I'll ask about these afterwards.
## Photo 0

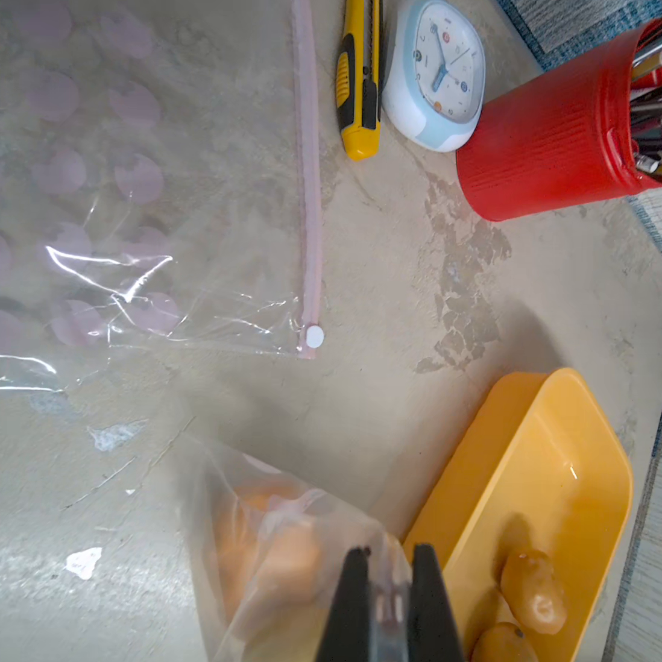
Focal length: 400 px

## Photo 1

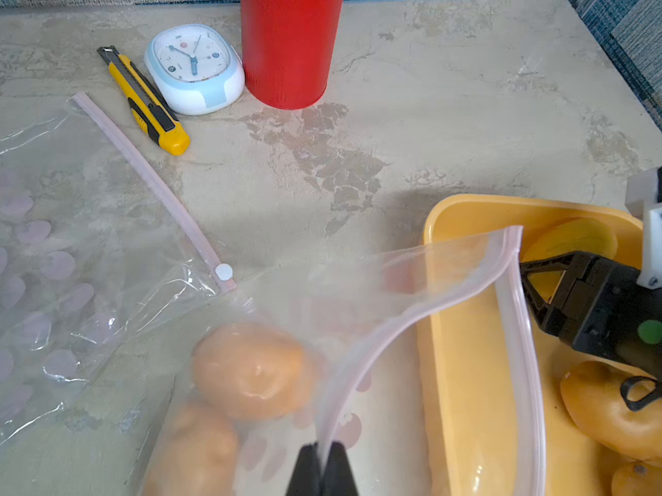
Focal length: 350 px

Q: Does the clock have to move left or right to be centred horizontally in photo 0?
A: left
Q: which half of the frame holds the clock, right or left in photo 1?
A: left
